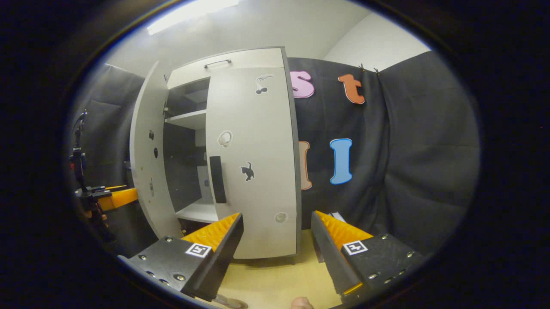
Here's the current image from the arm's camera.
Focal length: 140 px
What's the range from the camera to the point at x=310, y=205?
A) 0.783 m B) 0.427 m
A
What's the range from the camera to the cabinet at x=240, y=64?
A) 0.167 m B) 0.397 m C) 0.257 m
B
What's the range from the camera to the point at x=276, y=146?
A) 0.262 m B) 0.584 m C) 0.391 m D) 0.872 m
C
